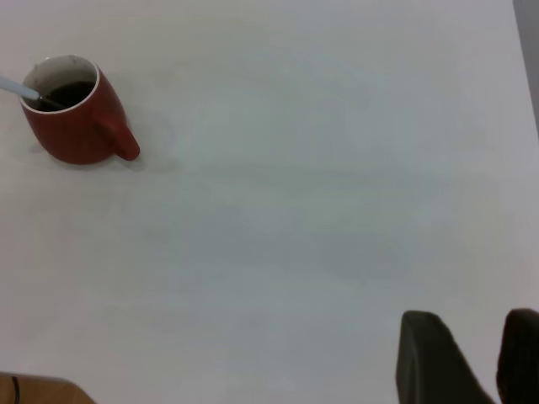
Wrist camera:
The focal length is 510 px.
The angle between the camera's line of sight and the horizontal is 60°.
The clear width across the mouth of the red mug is 3 in.
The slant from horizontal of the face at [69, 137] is 89°.
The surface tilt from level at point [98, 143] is 88°.
